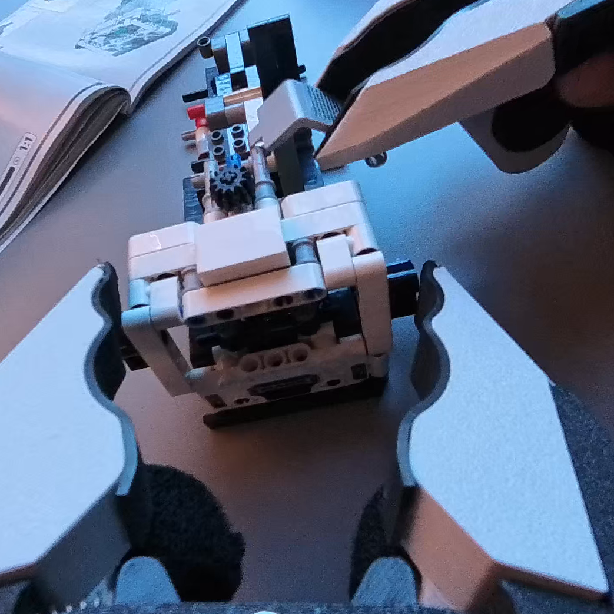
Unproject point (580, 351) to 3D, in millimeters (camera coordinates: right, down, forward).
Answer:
(92, 15, 170)

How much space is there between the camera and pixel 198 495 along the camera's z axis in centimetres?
15.9

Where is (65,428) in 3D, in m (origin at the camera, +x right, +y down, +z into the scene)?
(-0.041, 0.021, 0.076)

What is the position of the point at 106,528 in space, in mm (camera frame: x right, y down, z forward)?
(-29, 31, 64)

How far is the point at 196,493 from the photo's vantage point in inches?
6.26

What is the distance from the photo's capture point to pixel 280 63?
7.11 inches

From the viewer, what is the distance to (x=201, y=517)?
154mm

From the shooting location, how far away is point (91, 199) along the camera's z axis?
0.241m

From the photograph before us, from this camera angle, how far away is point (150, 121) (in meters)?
0.268

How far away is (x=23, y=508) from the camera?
2.50 inches

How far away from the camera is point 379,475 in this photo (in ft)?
0.514

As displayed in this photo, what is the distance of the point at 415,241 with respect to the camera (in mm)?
202

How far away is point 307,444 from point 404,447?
91 mm
